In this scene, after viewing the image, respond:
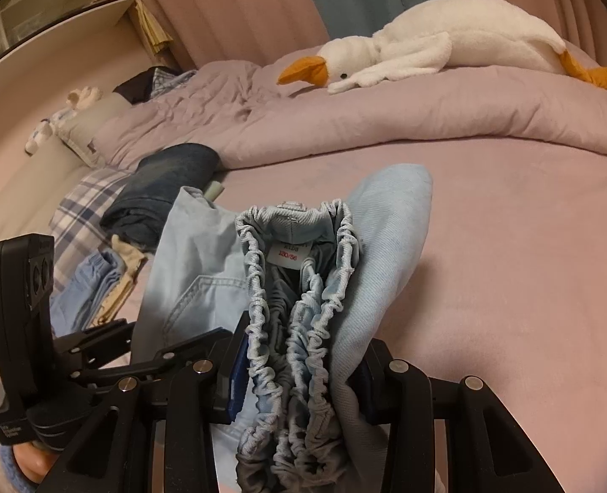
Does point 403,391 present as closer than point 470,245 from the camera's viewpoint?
Yes

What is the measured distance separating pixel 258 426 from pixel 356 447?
37mm

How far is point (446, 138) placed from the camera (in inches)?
10.48

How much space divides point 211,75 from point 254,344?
108.3 centimetres

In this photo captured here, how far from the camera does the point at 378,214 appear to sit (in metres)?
0.108

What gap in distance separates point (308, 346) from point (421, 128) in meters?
0.293

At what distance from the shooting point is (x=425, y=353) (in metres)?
0.138

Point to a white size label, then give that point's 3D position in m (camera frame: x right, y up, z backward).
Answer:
(288, 253), at (-0.006, -0.003, -0.109)

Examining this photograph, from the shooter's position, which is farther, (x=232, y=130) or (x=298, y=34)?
(x=298, y=34)

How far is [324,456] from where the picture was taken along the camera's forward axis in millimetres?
70

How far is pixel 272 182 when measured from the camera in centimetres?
34.9

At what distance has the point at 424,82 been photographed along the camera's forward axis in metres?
0.272

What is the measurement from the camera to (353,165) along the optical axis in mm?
299

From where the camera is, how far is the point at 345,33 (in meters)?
0.819

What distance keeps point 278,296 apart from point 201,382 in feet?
0.156

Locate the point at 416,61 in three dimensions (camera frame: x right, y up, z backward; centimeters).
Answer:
(17.9, 29.3, -30.7)

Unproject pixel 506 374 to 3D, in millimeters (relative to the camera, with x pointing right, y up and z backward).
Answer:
(119, -74, -104)

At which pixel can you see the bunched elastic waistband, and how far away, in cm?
[296,283], 11.1 cm

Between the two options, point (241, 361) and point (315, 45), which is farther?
point (315, 45)
